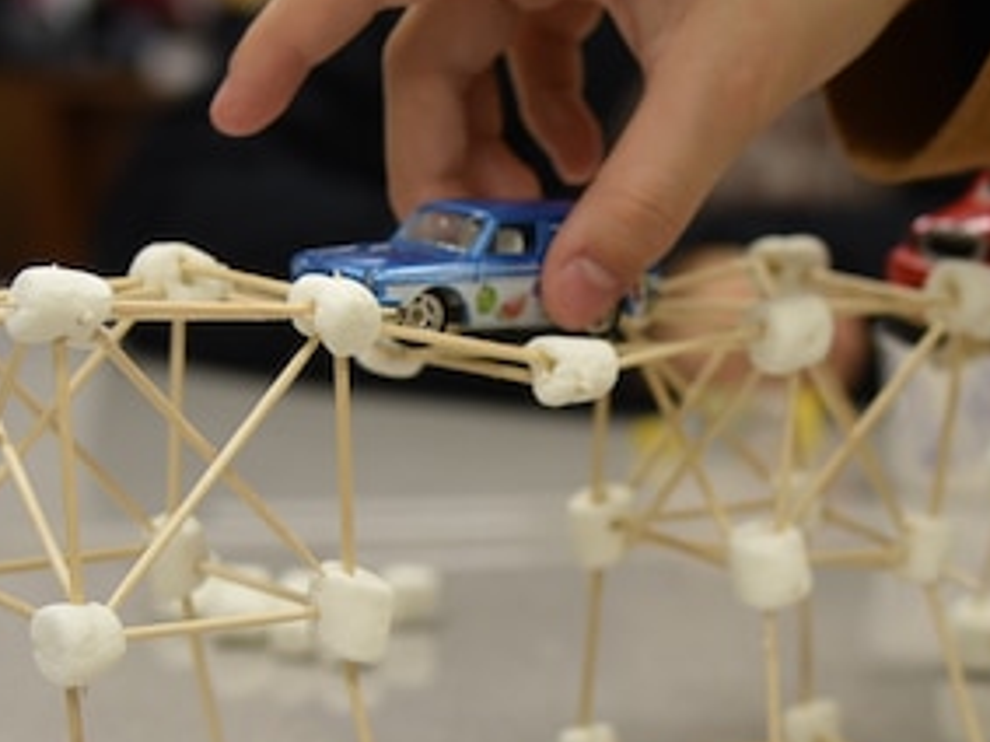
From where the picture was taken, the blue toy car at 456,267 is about 59 cm away.
